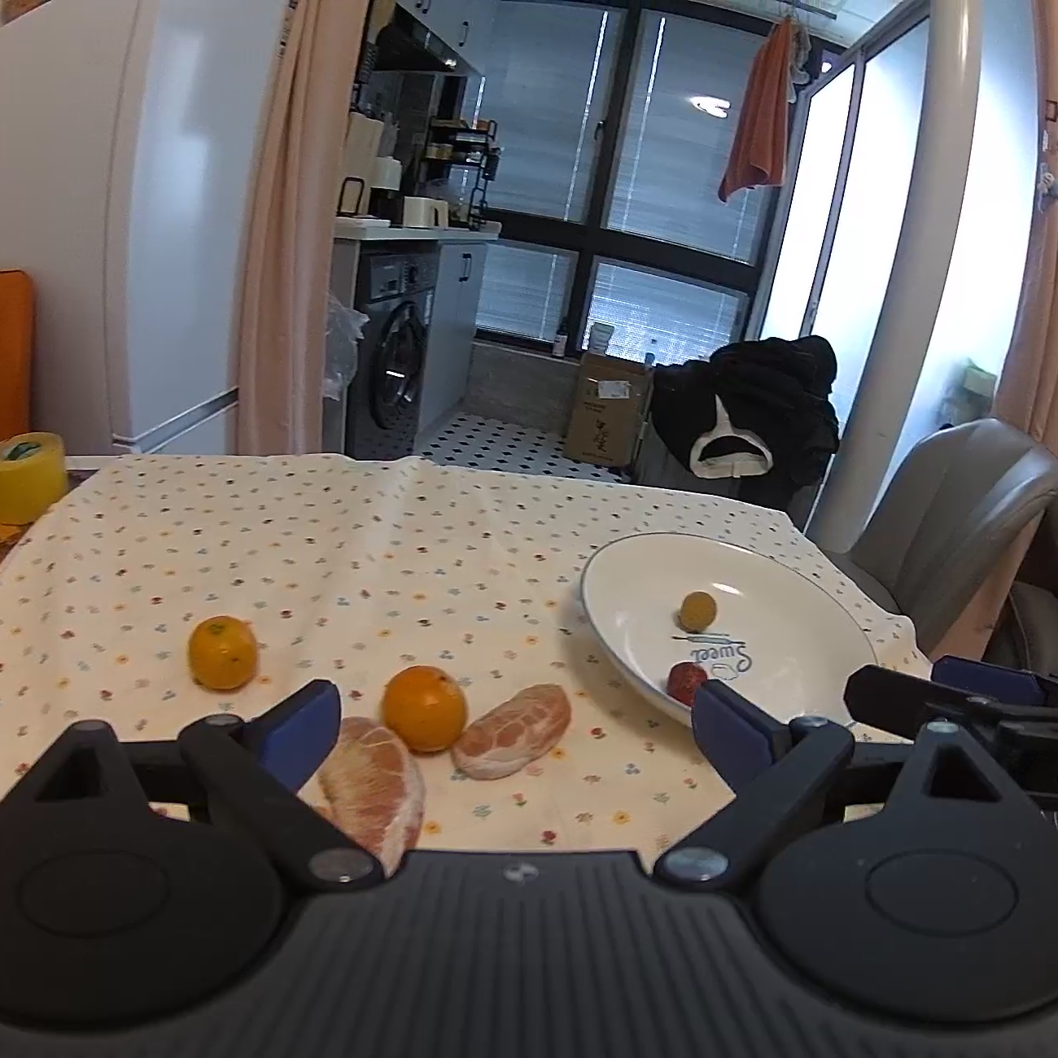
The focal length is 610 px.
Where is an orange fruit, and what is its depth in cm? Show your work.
Position in the image: (423, 706)
Opposite edges: (393, 677), (456, 738)
Size in the image = sqrt((456 - 393)^2 + (738 - 677)^2) = 88 px
True size ≈ 4.1 cm
Depth = focal length * true size / size in the image = 610 * 4.1 / 88 = 28.4 cm
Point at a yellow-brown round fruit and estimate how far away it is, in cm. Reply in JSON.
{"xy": [698, 608], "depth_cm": 39.7}
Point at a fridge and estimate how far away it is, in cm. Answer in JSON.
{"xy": [120, 115], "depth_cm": 58.5}
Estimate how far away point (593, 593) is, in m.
0.370
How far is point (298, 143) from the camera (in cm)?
94.8
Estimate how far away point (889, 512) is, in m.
1.182
